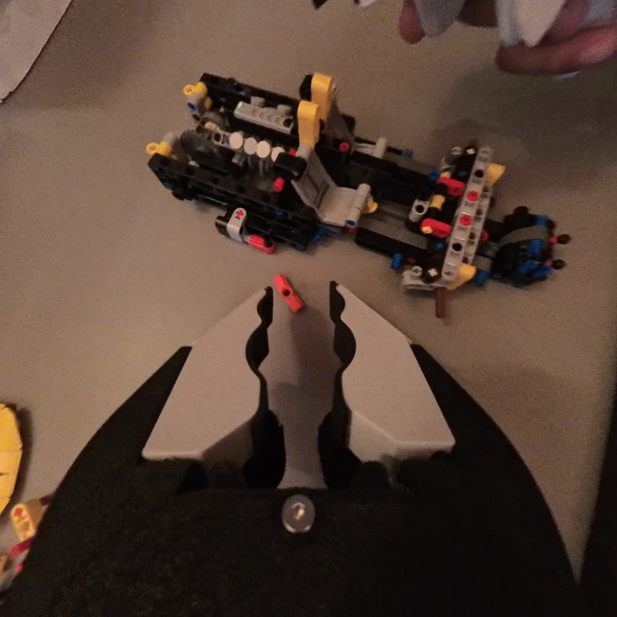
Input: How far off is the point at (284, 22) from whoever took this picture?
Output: about 221 mm
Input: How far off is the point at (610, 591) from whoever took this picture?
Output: about 128 mm
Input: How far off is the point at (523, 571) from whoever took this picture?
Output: about 45 mm
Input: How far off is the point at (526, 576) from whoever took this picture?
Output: about 42 mm
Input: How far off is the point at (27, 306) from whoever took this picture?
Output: about 178 mm
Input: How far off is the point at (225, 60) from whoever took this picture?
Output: about 214 mm
